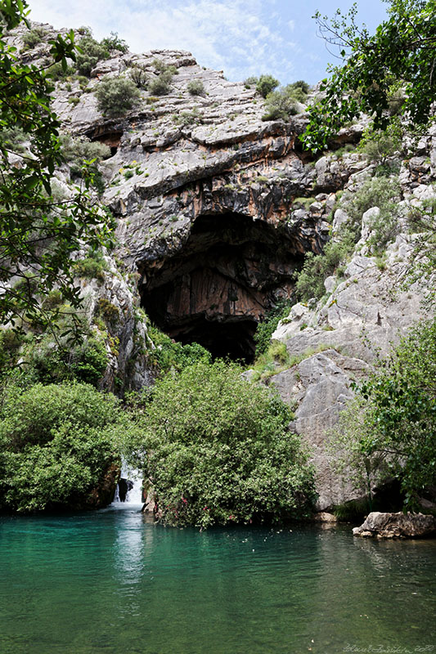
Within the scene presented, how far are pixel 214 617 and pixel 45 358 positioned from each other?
69.3 ft

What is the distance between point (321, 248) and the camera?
36.9 meters

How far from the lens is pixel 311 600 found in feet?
22.2

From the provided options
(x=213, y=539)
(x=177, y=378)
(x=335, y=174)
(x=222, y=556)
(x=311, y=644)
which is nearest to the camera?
(x=311, y=644)

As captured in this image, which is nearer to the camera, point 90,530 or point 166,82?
point 90,530

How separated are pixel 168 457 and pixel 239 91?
47.3 m

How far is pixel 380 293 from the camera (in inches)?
837

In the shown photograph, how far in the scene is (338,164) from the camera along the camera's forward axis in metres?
36.9

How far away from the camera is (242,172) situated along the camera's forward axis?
129 feet

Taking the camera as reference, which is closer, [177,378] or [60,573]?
[60,573]

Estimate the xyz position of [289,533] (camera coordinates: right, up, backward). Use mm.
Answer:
(2246, -6519, -13688)

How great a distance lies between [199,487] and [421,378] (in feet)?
25.9

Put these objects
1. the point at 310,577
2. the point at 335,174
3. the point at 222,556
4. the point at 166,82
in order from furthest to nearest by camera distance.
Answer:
the point at 166,82, the point at 335,174, the point at 222,556, the point at 310,577

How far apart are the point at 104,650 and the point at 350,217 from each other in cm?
3117

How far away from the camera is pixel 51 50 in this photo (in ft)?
9.85

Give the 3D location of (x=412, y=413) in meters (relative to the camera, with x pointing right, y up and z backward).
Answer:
(2.93, -1.30, -6.53)

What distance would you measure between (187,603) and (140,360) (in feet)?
87.6

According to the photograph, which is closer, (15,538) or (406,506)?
(406,506)

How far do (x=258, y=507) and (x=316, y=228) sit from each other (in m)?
27.3

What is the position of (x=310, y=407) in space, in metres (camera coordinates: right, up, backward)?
(3.84, -3.35, -18.03)

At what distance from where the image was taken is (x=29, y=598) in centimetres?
706

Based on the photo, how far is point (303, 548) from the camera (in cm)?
1122

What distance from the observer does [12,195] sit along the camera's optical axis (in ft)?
13.4
